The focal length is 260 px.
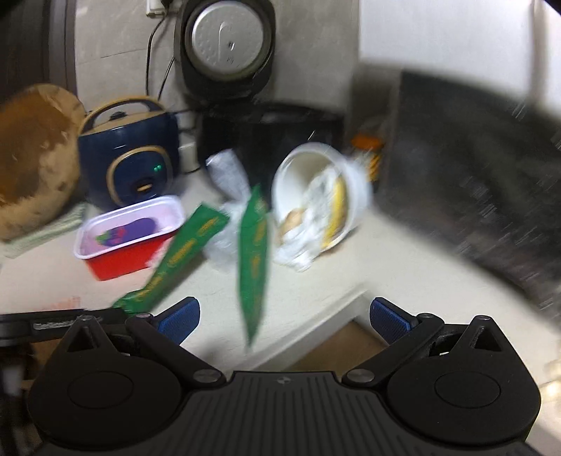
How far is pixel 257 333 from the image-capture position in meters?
0.264

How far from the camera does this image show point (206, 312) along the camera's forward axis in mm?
285

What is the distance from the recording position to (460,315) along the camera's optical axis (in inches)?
10.57

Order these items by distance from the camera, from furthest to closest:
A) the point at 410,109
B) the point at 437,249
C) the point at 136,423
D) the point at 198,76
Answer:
the point at 198,76
the point at 437,249
the point at 410,109
the point at 136,423

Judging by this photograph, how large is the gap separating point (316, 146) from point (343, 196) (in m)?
0.081

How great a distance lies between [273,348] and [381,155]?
42.4 centimetres

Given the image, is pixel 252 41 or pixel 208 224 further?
pixel 252 41

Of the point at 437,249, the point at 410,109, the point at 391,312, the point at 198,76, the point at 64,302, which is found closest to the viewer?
the point at 391,312

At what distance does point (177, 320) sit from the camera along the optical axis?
0.342 feet

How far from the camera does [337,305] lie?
0.296 m

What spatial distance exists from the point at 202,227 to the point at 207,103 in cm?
38.2

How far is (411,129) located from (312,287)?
0.277 m

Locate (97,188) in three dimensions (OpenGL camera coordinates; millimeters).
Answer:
(-326, 83, -373)

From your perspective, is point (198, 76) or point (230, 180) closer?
point (230, 180)

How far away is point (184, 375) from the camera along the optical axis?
0.183ft

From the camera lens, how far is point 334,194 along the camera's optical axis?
11.88 inches

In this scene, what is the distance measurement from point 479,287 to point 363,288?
0.624 feet

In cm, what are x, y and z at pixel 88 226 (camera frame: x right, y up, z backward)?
(-31.1, 1.5, -33.6)

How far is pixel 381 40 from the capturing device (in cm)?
27.6

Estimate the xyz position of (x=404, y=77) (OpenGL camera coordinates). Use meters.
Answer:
(0.182, 0.237, -0.308)

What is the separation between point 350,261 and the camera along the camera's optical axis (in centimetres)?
36.0

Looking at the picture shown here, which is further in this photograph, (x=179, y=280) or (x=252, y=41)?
(x=252, y=41)

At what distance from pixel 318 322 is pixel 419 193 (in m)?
0.258
